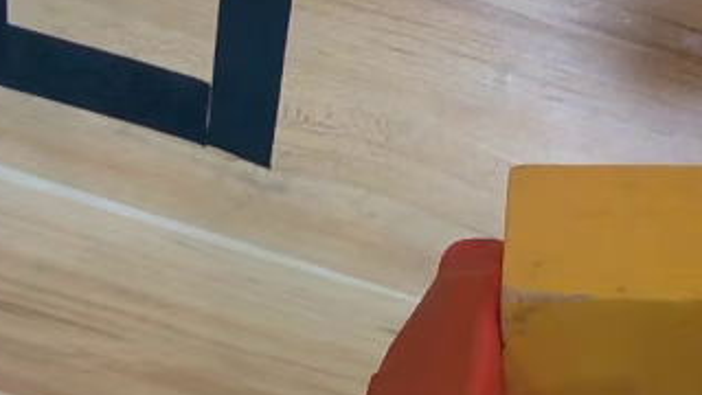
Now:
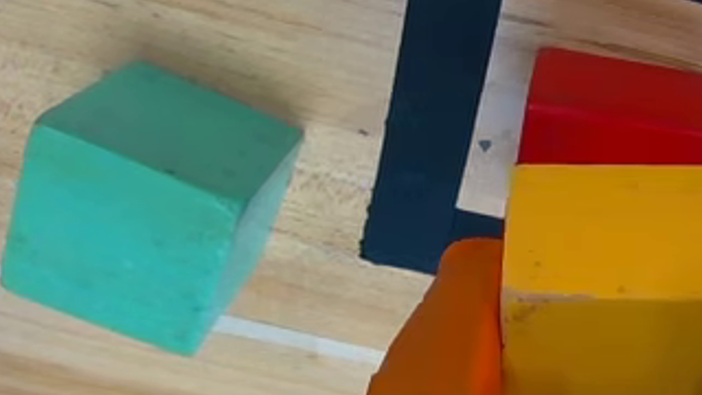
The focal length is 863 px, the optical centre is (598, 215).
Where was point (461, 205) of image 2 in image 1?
[11, 20]
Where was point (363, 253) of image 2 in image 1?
out of view
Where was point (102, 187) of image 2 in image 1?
out of view
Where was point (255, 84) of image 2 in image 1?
out of view
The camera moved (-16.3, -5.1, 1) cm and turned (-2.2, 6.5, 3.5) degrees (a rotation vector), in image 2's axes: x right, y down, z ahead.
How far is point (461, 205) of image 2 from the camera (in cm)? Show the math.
In image 1: (11, 20)
Lens distortion: too large to triangulate
Depth ≈ 20.9 cm
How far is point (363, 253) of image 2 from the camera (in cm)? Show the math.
In image 1: out of view, so can't triangulate
Depth ≈ 21.5 cm
